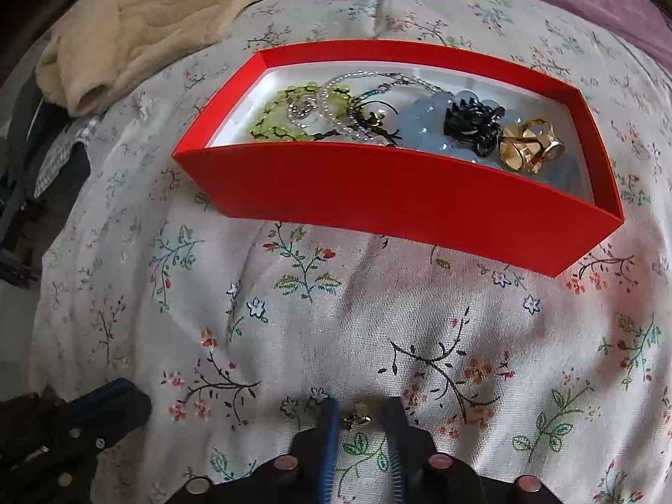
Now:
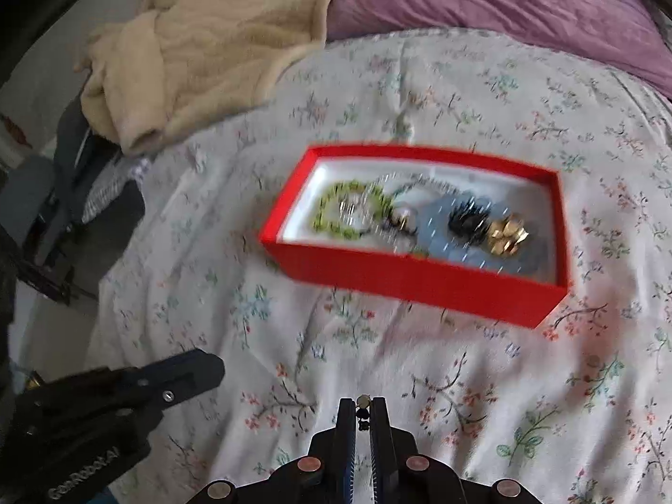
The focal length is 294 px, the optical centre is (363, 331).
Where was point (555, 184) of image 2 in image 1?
[579, 100]
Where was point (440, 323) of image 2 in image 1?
[429, 266]
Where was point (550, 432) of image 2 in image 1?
[581, 418]
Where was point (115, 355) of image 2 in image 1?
[49, 334]
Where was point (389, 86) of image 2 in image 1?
[363, 11]
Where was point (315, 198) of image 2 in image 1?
[258, 107]
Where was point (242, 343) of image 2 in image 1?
[160, 303]
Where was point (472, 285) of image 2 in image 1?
[487, 201]
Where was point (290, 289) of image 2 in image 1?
[222, 228]
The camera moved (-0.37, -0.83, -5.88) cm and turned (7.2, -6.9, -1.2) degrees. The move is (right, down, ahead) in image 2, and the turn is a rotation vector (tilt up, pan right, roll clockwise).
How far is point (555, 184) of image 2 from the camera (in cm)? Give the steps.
Match in image 1: (579, 100)
Lens distortion: too large to triangulate
Depth by eye ≈ 13.8 cm
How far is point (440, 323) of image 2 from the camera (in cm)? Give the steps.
Match in image 1: (429, 266)
Lens distortion: small
Without the rotation = (429, 266) rotated by (-7.2, 6.9, 1.2) degrees = (467, 304)
Parallax in x = 467 - 440 = 27 px
Pixels from centre = 467 - 363 = 104 px
Depth = (focal length × move right - pixels from centre × move ahead) / parallax = (294 × (-0.37) - 104 × (-5.88)) / 27 = (-108.78 - (-611.52)) / 27 = 502.74 / 27 = 18.6 cm
